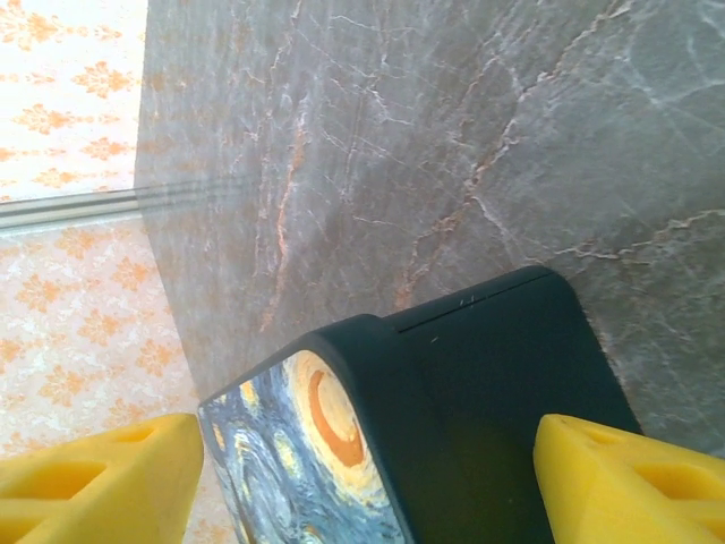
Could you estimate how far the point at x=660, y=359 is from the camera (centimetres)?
10.7 cm, roughly.
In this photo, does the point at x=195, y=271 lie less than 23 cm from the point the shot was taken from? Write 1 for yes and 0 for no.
0
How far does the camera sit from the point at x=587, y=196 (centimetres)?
11.3 cm.
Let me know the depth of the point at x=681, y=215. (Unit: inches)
Somewhere near 3.8 in.
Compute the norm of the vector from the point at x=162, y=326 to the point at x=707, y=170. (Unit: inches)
Close to 29.4 in.
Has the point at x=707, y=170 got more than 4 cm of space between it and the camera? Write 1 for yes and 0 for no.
1
